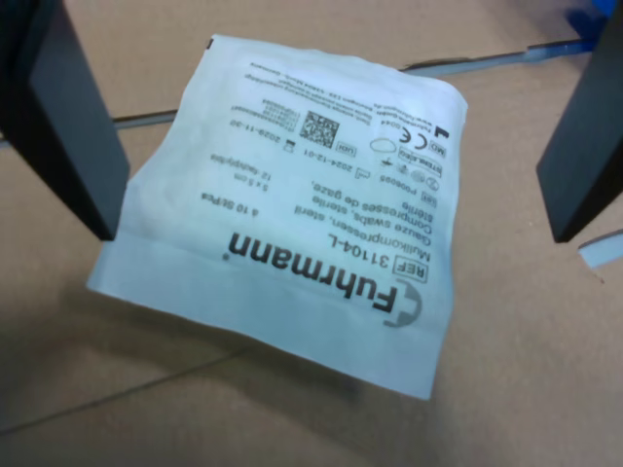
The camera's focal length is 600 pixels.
Which of the flat white printed cotton packet and the brown cardboard sheet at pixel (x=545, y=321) is the camera farther from? -> brown cardboard sheet
How wide must the gripper open to fit around the flat white printed cotton packet (mm)? Digits only. -> 69
